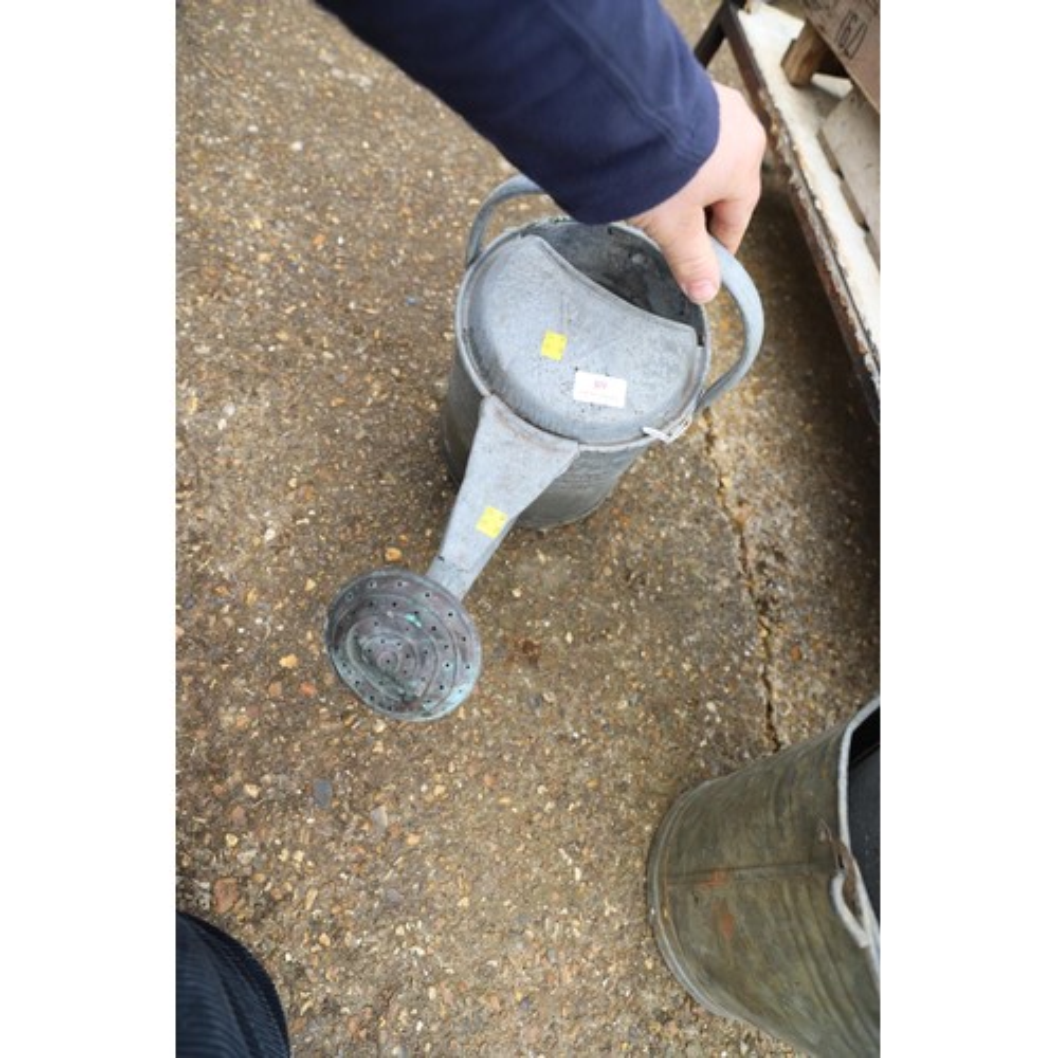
> The watering can spout at 496,491: less than 1.9 metres from camera?
yep
> What is the true 3D distance from the watering can spout at 496,491 to the watering can carrying handle at 726,278 in m? Digits only.
0.263
> More than 2 metres between the camera and the watering can carrying handle at 726,278?
nope
> Where along the depth axis is the surface at 775,642, counting from the camera in m? Digits only.
1.436
> Distance of the surface at 648,286 from the lens in m? Digits only.
1.130
> In this picture, how far from the camera is the surface at 244,906 in m? Digits only.
1.127
> What is the distance between the camera and the surface at 379,758 in m? Digits only.
1.217
